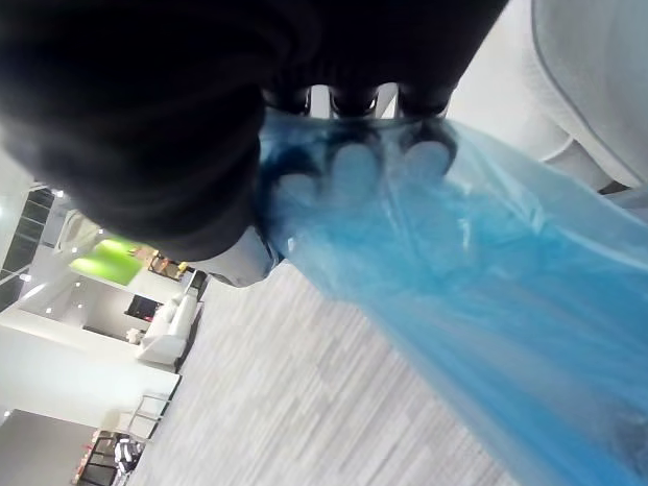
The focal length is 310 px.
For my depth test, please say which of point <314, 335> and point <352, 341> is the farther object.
Point <314, 335>
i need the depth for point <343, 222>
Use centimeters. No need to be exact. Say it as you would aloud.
Ten centimetres
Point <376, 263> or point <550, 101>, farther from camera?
Point <550, 101>
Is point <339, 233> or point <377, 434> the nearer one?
Point <339, 233>
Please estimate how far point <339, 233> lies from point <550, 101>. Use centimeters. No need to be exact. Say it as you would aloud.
Forty-seven centimetres
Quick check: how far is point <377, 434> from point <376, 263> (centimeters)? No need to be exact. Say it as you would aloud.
One hundred one centimetres
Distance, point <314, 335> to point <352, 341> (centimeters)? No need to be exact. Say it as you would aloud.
Thirty-five centimetres
